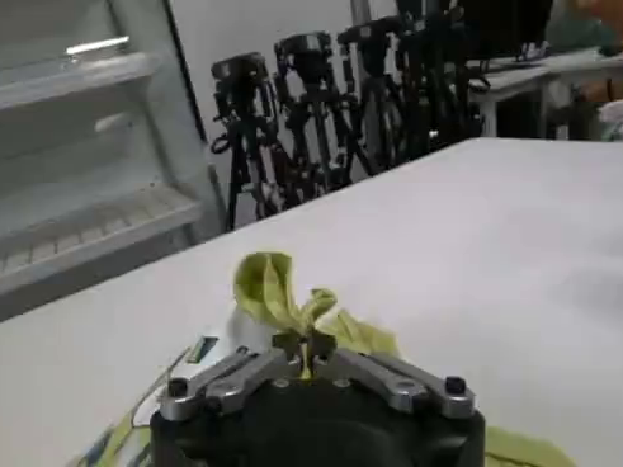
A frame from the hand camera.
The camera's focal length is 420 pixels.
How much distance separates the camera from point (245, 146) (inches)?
51.5 inches
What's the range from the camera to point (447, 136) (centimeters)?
153.2 centimeters
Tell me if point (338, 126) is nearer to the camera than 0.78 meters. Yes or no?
no
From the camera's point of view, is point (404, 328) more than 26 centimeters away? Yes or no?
yes
